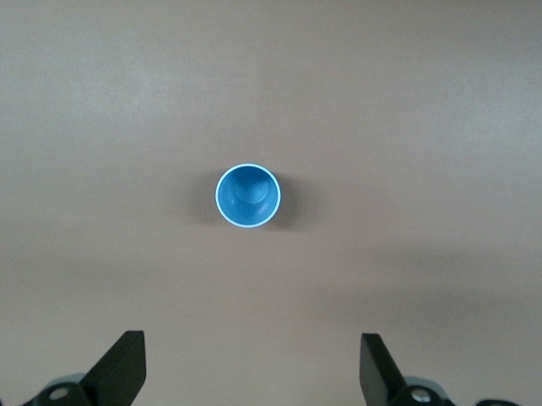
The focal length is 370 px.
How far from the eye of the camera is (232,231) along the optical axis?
569mm

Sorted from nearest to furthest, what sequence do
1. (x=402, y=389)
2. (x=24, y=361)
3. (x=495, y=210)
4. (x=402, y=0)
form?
(x=402, y=389), (x=402, y=0), (x=495, y=210), (x=24, y=361)

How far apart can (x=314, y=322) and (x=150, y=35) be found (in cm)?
49.6

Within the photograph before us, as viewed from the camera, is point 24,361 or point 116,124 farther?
point 24,361

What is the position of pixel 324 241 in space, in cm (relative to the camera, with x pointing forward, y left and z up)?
(56.4, -8.2, -5.9)

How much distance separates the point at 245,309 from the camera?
1.920ft

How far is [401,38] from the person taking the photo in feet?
1.70

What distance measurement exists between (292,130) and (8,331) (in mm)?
563

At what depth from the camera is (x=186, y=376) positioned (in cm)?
60.6

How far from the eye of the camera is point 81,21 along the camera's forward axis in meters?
0.54

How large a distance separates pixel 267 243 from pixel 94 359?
34.8 cm

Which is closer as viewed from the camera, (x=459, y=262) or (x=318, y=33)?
(x=318, y=33)

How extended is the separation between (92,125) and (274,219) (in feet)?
1.00

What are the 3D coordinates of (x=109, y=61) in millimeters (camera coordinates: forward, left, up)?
(541, 234, 205)

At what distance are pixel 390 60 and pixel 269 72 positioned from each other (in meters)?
0.17

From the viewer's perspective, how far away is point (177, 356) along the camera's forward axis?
0.60 metres

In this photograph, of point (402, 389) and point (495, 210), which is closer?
point (402, 389)

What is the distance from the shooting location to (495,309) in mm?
566

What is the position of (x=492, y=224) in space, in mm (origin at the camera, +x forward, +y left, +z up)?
(548, -336, -32)

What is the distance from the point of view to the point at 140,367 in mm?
146

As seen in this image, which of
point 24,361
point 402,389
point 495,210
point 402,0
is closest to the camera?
point 402,389

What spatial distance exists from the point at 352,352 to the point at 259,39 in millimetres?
498

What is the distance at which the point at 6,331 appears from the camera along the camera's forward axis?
23.94 inches
